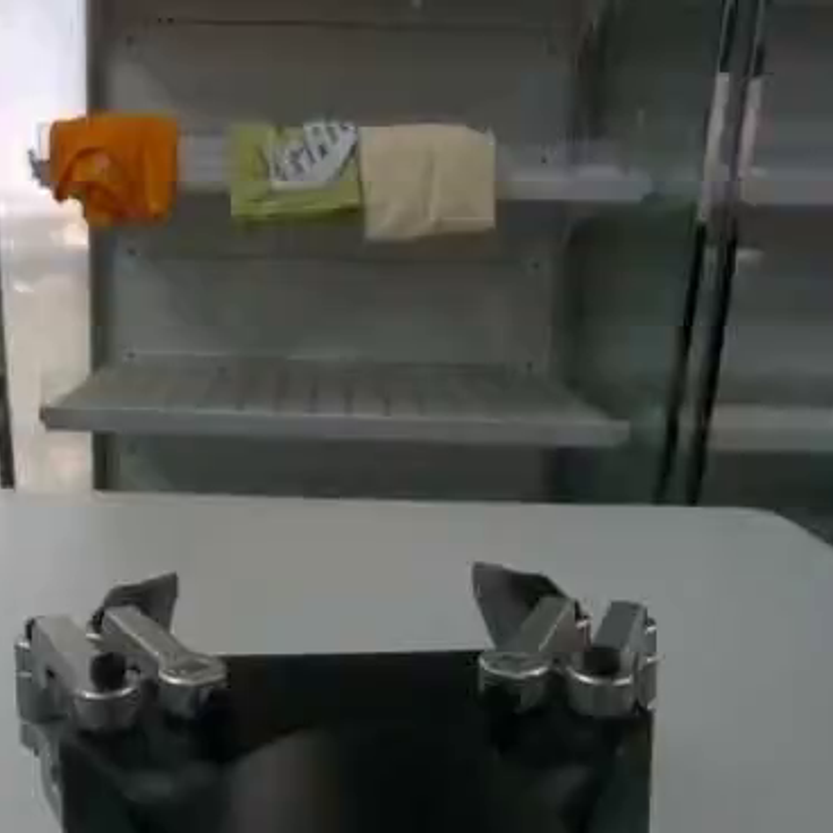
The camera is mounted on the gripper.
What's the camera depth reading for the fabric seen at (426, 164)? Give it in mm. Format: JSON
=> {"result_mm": 1057}
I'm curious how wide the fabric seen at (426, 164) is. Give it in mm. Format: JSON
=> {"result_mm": 186}
